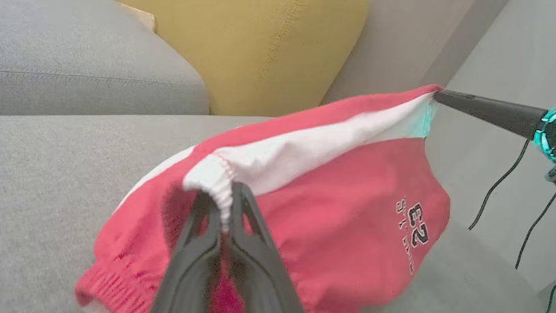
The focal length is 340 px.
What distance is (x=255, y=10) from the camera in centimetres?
70.2

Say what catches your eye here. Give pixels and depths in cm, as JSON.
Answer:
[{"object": "yellow back cushion", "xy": [229, 6], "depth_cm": 73.9}]

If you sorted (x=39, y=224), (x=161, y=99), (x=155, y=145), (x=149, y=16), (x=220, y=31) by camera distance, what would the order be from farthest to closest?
(x=149, y=16), (x=220, y=31), (x=161, y=99), (x=155, y=145), (x=39, y=224)

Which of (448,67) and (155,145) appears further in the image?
(448,67)

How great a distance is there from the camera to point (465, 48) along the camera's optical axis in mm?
952

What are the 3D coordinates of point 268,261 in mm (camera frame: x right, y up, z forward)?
(-2, -23, 74)

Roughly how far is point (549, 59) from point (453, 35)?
0.31 metres

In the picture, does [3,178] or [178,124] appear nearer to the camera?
[3,178]

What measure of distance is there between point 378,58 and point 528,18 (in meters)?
0.41

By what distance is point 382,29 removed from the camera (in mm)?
874

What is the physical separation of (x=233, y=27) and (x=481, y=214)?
83.5 centimetres

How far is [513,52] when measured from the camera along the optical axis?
963 millimetres

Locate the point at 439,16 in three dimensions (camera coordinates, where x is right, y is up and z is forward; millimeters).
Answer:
(355, 313, 806)

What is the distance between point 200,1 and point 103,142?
2.013 feet

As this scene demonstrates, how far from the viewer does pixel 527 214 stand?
949 mm

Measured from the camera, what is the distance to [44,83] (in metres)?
0.43

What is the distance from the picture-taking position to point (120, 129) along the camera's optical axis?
327mm

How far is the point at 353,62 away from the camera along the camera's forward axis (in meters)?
0.92
